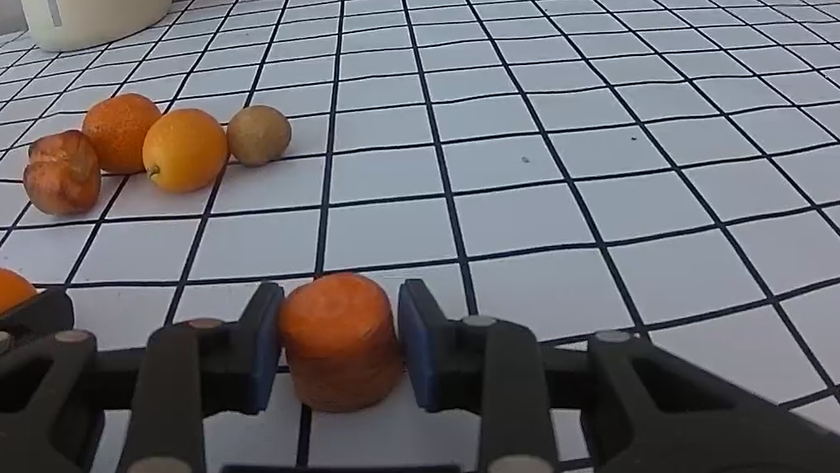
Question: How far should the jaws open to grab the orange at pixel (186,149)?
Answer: Roughly 3.5cm

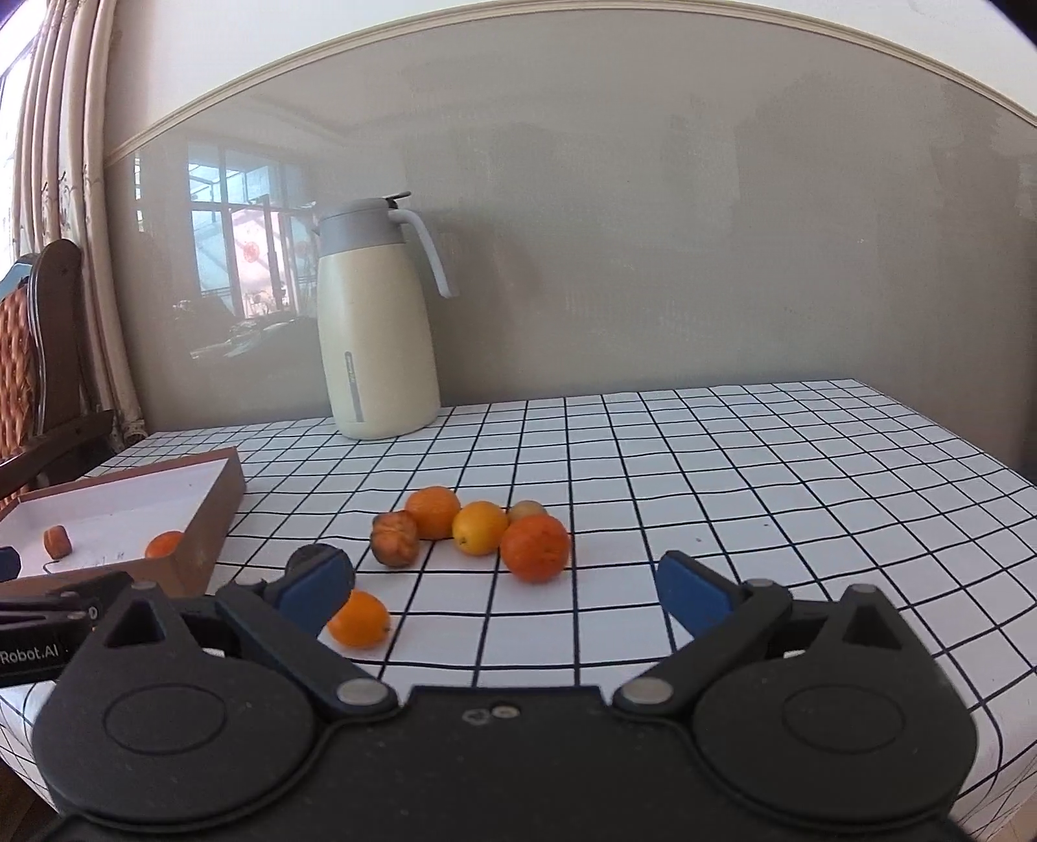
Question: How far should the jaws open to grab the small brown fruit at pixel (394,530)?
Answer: Roughly 3.0cm

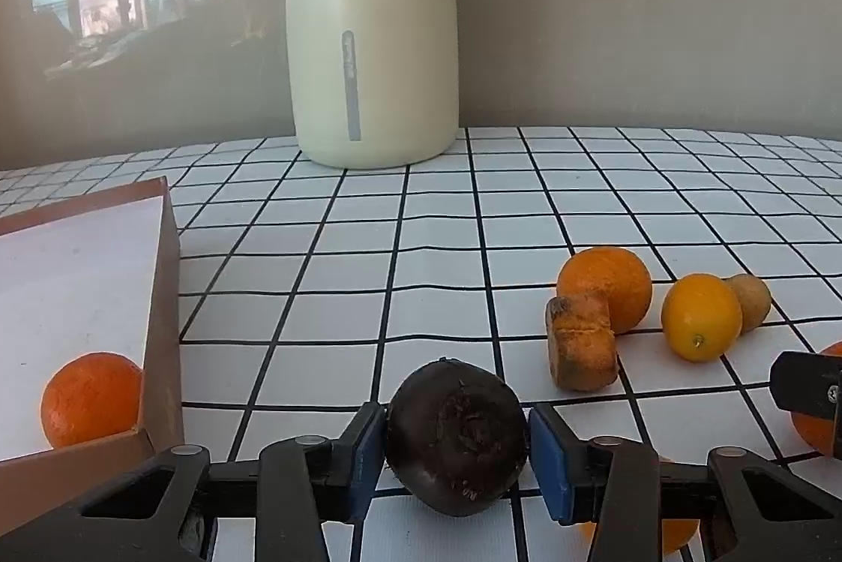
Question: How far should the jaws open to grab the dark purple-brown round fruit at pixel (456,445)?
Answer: Roughly 3.8cm

